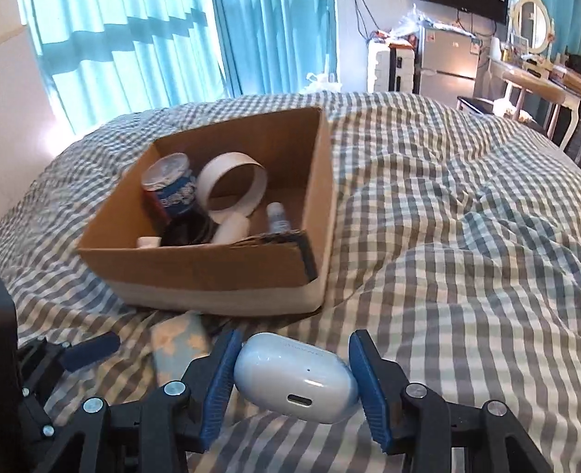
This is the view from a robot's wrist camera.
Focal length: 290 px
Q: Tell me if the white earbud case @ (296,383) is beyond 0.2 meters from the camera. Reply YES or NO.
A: NO.
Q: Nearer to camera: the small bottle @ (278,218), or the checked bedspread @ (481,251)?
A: The checked bedspread.
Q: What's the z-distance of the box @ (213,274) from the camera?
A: 0.192 meters.
